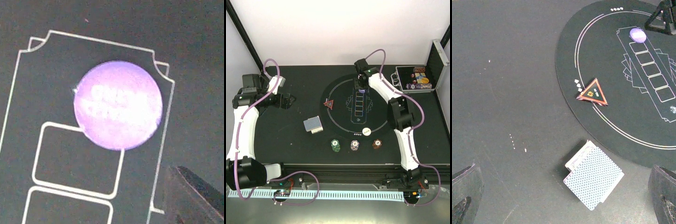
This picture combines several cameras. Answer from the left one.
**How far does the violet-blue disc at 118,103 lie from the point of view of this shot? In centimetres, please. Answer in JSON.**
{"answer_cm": 16.1}

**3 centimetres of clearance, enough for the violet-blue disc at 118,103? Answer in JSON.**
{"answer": false}

